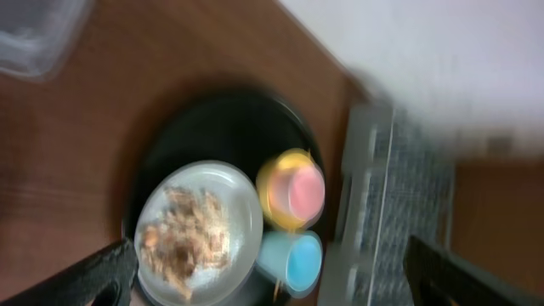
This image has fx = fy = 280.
In order to align with the pale grey round plate @ <216, 177>, should the arm translate left or right?
=> left
Say the depth of the pale grey round plate @ <216, 177>. Use cm. Digits only.
=> 38.4
What forward distance along the gripper's pointing direction separates the fingertips from the black tray @ <236, 127>, in cm? Digits only.
=> 32.3
To grab the black tray @ <236, 127>, do I steer left or right?
=> left
